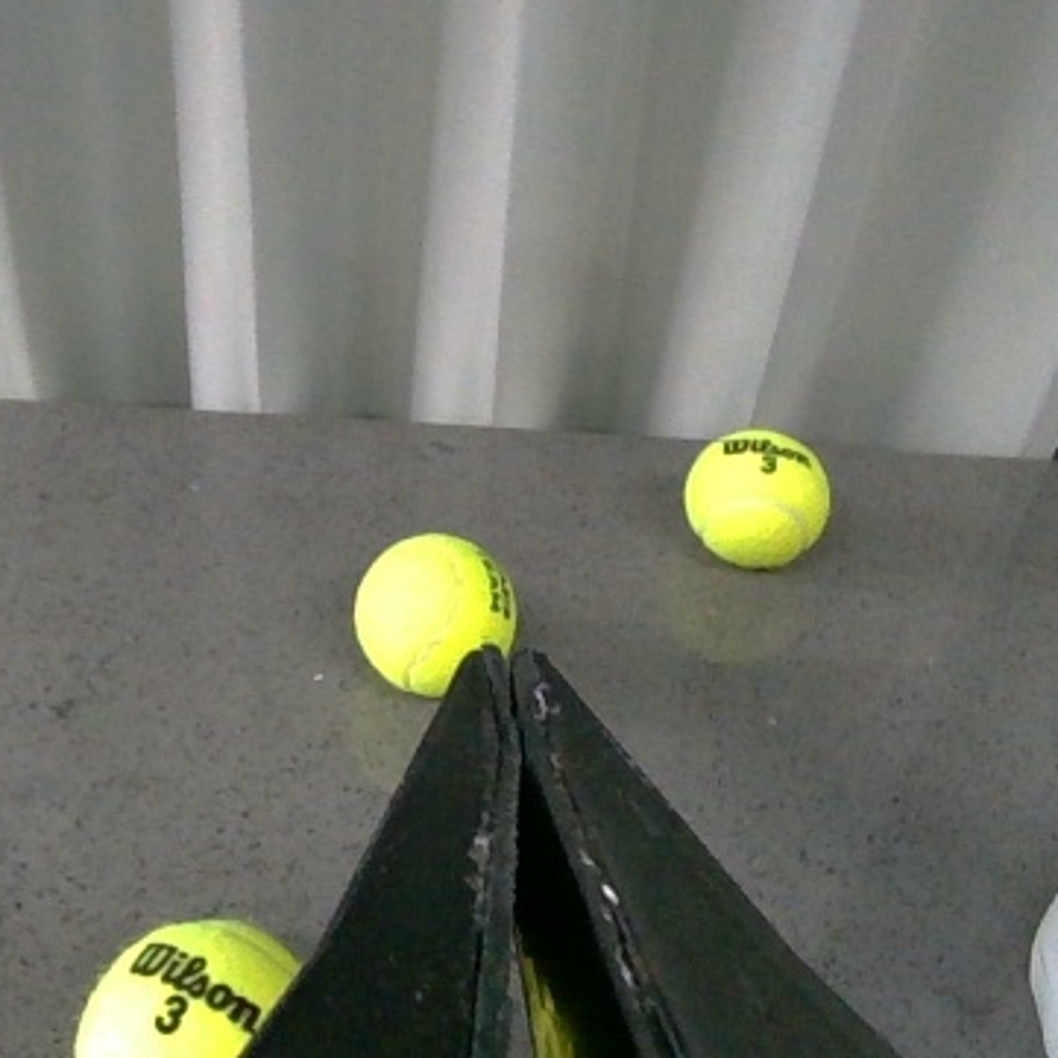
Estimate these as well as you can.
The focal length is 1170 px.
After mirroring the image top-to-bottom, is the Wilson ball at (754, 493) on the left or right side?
right

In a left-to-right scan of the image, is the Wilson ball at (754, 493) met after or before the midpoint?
after

